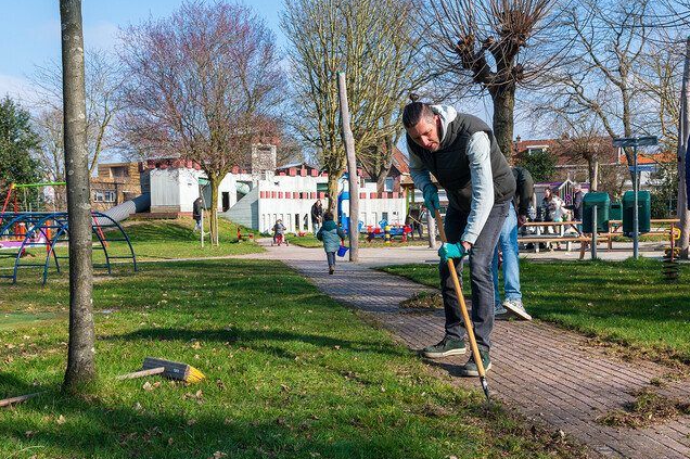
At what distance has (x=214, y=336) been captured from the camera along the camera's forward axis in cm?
641

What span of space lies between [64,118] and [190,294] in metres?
6.14

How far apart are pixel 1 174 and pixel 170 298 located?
36.2 m

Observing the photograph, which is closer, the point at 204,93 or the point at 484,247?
the point at 484,247

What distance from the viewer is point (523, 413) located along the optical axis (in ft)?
13.4

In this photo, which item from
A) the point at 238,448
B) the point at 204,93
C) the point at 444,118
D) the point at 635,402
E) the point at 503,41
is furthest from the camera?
the point at 204,93

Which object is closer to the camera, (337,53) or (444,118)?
(444,118)

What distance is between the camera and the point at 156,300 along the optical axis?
9.64 m

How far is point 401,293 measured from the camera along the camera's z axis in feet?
33.2

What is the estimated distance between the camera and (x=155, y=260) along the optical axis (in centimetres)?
1914

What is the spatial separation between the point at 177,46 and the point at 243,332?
25.4 metres

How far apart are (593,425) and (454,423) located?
2.51ft

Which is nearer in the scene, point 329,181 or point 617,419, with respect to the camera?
point 617,419

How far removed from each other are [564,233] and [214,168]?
1556 centimetres

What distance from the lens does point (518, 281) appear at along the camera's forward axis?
7348 mm

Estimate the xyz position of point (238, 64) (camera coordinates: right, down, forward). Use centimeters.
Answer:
(-458, -706, 3001)

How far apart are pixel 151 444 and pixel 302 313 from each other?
15.0ft

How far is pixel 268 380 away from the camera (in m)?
4.74

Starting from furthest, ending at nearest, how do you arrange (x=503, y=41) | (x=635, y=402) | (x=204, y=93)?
(x=204, y=93) > (x=503, y=41) > (x=635, y=402)

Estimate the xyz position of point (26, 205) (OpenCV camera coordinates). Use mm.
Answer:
(-15918, -1195, 35077)

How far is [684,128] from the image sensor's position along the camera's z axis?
15.5 m

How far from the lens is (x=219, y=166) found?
98.5ft

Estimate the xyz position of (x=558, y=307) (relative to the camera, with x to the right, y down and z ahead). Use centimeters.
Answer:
(238, 87, 782)
